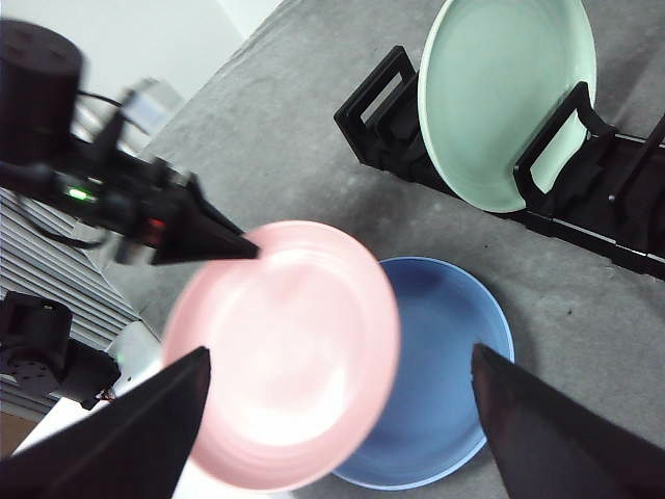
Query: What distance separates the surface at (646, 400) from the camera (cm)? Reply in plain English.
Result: About 32.2 centimetres.
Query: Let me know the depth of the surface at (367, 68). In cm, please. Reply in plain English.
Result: 69.2 centimetres from the camera.
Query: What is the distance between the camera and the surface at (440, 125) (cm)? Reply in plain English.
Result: About 36.9 centimetres from the camera.
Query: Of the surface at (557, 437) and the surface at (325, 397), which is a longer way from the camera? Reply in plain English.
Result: The surface at (325, 397) is farther.
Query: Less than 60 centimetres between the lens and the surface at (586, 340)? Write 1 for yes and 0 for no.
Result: 1
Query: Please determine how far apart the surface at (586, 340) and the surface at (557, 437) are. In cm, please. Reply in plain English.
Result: That's roughly 31.8 centimetres.
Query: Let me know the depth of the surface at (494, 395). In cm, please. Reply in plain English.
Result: I'd say 10.6 centimetres.
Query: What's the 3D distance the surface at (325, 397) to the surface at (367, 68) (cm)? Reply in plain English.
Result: 51.9 centimetres or so.
